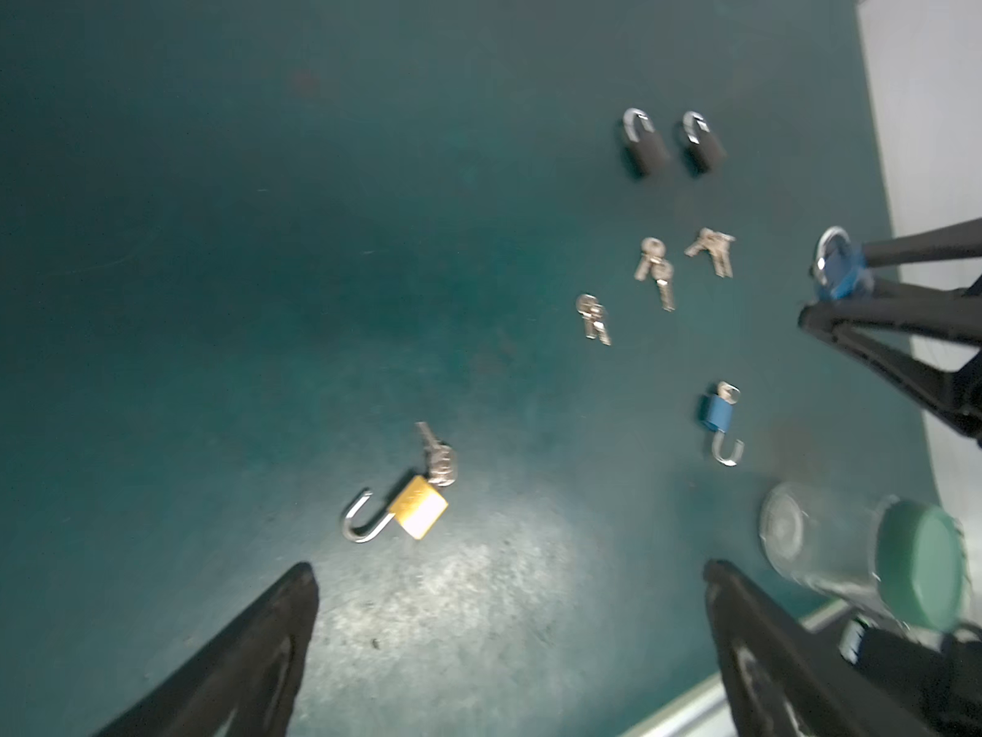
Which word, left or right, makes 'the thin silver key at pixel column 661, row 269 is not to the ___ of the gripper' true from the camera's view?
left

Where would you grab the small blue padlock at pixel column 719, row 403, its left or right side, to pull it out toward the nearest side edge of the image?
right

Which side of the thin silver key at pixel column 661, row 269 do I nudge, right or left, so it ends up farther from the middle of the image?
left

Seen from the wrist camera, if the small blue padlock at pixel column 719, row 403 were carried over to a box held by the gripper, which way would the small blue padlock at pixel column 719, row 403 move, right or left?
left

